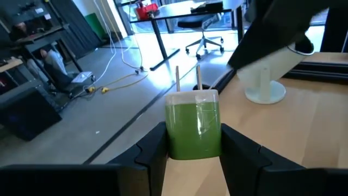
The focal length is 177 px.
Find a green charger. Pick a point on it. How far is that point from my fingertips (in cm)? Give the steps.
Where the fingertips would meet: pixel (192, 130), depth ~ 11.0 cm
Green charger: pixel (194, 126), depth ~ 8.7 cm
Forward = object depth - fingertip depth = 8.7 - 11.0 = -2.3 cm
Right of the fingertips ~ -0.1 cm
Down from the fingertips ~ -0.6 cm
Distance = sqrt(forward**2 + right**2 + down**2) = sqrt((-2.3)**2 + (-0.1)**2 + (-0.6)**2) = 2.4 cm
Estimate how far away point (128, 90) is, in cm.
260.8
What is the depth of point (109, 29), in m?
4.662
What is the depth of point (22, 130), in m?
2.203
